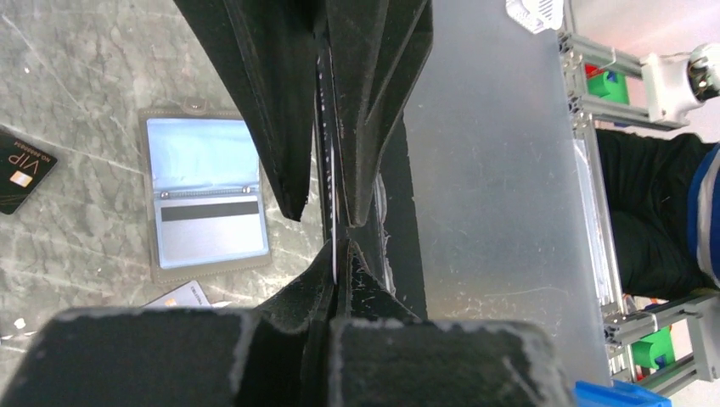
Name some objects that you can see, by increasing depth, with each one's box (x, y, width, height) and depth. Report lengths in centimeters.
card holder: [138, 109, 132, 174], 33.9 cm
green plastic block: [632, 327, 43, 42], 67.8 cm
green plastic block: [588, 71, 41, 33], 74.7 cm

